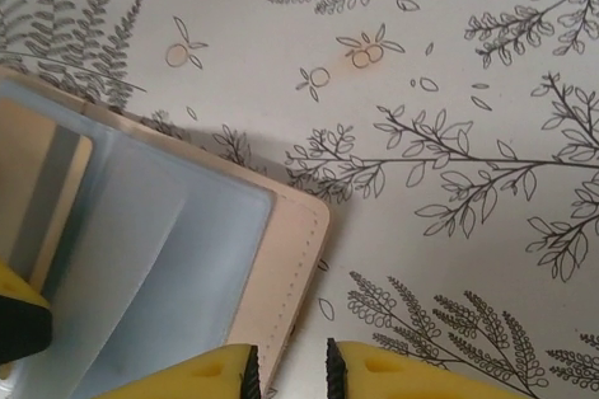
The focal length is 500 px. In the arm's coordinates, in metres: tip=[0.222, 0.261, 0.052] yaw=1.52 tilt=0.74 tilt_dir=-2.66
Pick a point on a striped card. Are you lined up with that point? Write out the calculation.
Striped card: at (36, 191)
Spot straight below the gripper: (356, 336)
Gap right in the image ≈ -0.106 m
Gap up in the image ≈ 0.045 m
Image right, in the arm's axes = (cos(yaw), sin(yaw)) = (cos(1.52), sin(1.52)) = (0.051, 0.999)
Image up, in the arm's axes = (-sin(yaw), cos(yaw)) = (-0.999, 0.051)
Move = gap right * image right + gap up * image up = -0.106 * (0.051, 0.999) + 0.045 * (-0.999, 0.051) = (-0.050, -0.104) m
Goal = tip + move = (0.222, 0.261) + (-0.050, -0.104) = (0.172, 0.157) m
Length of the move = sqrt((-0.050)^2 + (-0.104)^2) = 0.115 m
Lined up (within 0.02 m)? 0.115 >= 0.02, so no
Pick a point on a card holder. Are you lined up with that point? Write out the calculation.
Card holder: at (169, 240)
Spot straight below the gripper: (356, 336)
Gap right in the image ≈ -0.054 m
Gap up in the image ≈ 0.026 m
Image right, in the arm's axes = (cos(yaw), sin(yaw)) = (cos(1.52), sin(1.52)) = (0.051, 0.999)
Image up, in the arm's axes = (-sin(yaw), cos(yaw)) = (-0.999, 0.051)
Move = gap right * image right + gap up * image up = -0.054 * (0.051, 0.999) + 0.026 * (-0.999, 0.051) = (-0.029, -0.053) m
Goal = tip + move = (0.222, 0.261) + (-0.029, -0.053) = (0.193, 0.208) m
Length of the move = sqrt((-0.029)^2 + (-0.053)^2) = 0.060 m
Lined up (within 0.02 m)? 0.060 >= 0.02, so no
